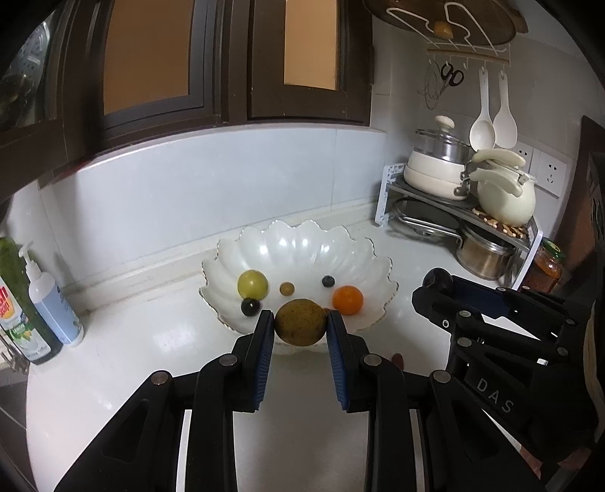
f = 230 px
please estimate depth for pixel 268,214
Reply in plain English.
About 462mm from the camera.
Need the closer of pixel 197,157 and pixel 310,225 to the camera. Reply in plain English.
Pixel 197,157 is nearer.
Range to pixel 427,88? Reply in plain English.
About 424mm from the camera.
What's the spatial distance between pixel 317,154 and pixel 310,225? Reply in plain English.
Around 154mm, point to point.
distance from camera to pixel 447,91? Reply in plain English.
Looks like 374mm.
